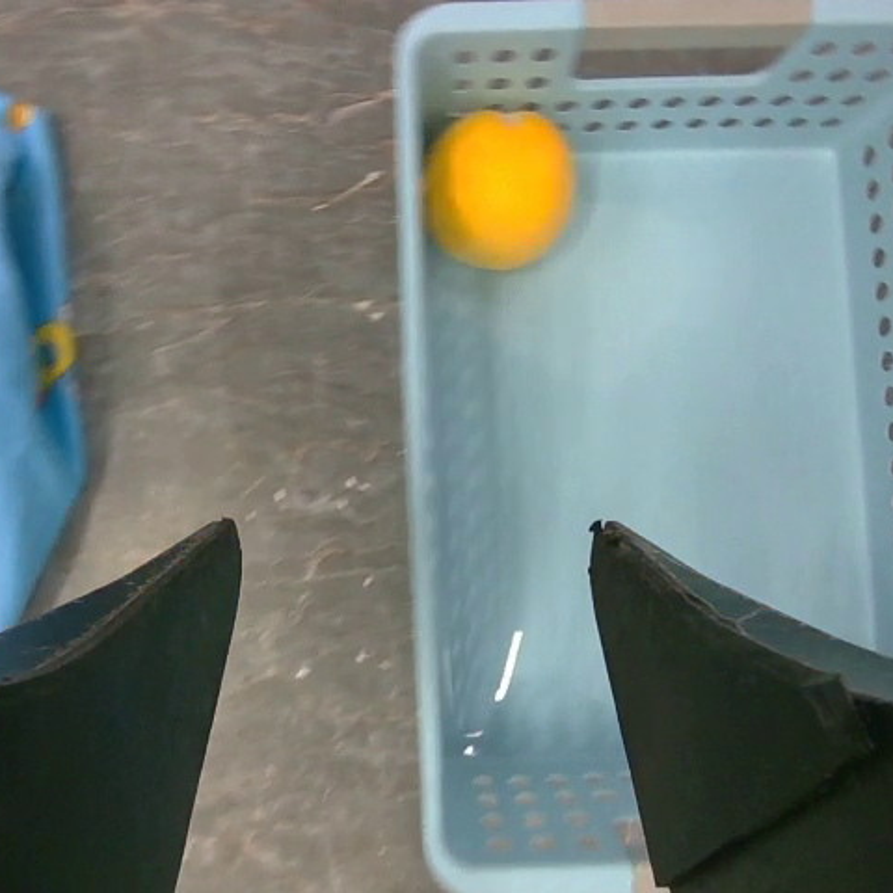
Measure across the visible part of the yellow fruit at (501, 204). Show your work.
Actual span ≈ 5.9 cm
Opposite edges: (501, 114), (501, 270)
Span in the image = 270 - 114 = 156 px
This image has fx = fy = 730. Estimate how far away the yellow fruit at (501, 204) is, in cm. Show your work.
Distance = focal length · actual span / span in the image = 730 · 5.9 / 156 = 27.6 cm
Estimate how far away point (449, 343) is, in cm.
32.0
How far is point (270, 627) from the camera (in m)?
0.312
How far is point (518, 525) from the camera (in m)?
0.315
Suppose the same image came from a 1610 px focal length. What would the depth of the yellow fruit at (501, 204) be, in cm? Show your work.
Distance = focal length · actual span / span in the image = 1610 · 5.9 / 156 = 60.9 cm
